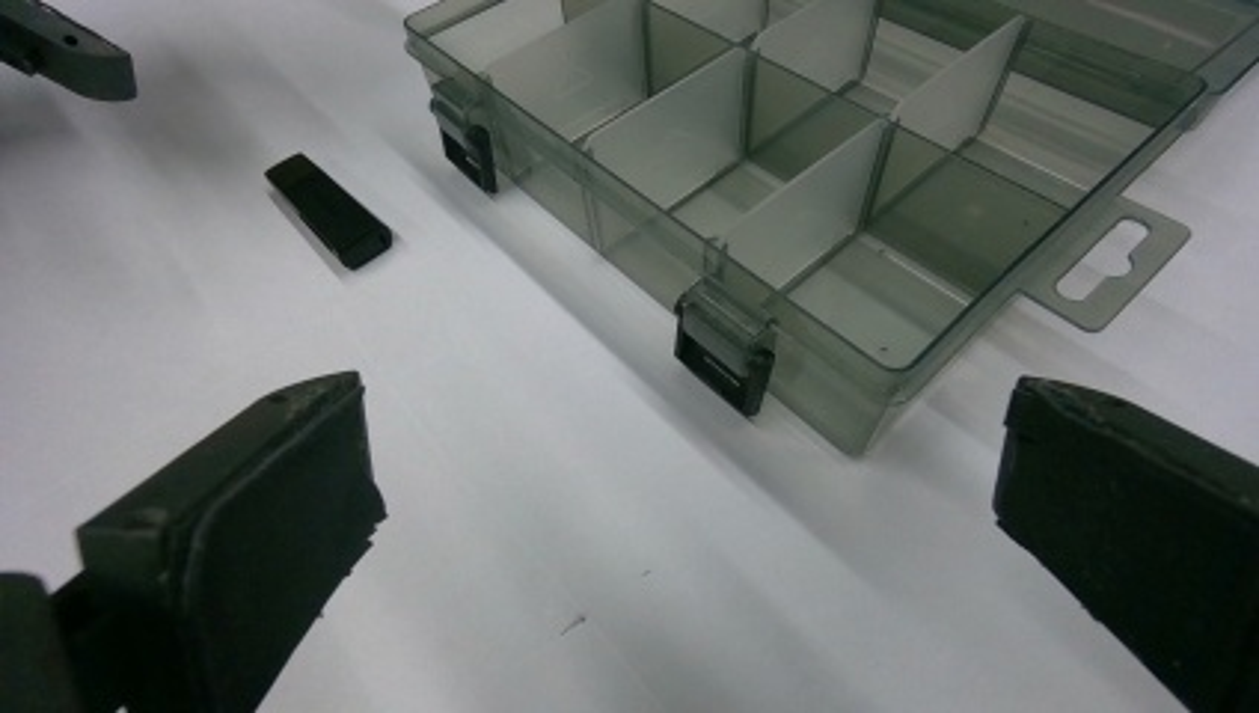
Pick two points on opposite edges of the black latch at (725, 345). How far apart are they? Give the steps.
Physical size ≈ 2.5 cm
Opposite edges: (678, 317), (770, 373)
Size in pixels = sqrt((770 - 678)^2 + (373 - 317)^2) = 108 px
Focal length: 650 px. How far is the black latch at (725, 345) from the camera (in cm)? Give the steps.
Depth = focal length * physical size / size in pixels = 650 * 2.5 / 108 = 15.0 cm
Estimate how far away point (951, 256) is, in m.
0.175
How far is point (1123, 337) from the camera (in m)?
0.170
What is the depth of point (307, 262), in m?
0.209
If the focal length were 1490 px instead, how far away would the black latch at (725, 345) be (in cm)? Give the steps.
Depth = focal length * physical size / size in pixels = 1490 * 2.5 / 108 = 34.5 cm
